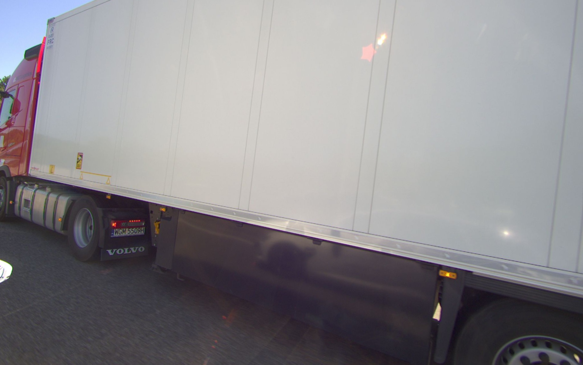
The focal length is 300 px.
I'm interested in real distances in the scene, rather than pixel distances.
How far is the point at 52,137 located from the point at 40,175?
2.72 feet

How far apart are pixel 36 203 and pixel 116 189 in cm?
288

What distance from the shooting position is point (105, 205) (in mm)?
4600

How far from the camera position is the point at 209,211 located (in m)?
3.15

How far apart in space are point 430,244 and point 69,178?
5332mm

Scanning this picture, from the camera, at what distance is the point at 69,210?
4.94m

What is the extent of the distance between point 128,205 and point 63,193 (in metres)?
1.09

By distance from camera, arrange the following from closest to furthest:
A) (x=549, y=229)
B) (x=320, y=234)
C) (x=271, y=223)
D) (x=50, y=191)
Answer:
(x=549, y=229)
(x=320, y=234)
(x=271, y=223)
(x=50, y=191)

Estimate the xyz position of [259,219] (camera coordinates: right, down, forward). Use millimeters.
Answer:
(-313, 256, 2820)

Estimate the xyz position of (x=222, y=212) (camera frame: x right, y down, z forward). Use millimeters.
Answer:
(-715, 217, 3062)

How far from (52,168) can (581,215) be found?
6940mm

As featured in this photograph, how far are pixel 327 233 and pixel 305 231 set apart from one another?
22cm

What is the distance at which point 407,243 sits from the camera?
214 cm

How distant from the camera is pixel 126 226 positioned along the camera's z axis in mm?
4191

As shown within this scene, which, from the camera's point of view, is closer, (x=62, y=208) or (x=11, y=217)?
(x=62, y=208)

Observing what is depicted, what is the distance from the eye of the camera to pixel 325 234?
94.2 inches

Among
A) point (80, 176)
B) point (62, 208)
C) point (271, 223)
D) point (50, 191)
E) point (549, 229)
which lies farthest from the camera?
point (50, 191)

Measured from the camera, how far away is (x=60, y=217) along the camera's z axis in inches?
201

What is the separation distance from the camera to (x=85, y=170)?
4.56 metres

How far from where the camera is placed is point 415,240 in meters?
2.14

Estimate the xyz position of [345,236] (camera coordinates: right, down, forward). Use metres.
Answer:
(0.40, 0.34, 2.28)

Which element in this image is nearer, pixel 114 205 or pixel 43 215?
pixel 114 205

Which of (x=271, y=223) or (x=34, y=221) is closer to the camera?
(x=271, y=223)
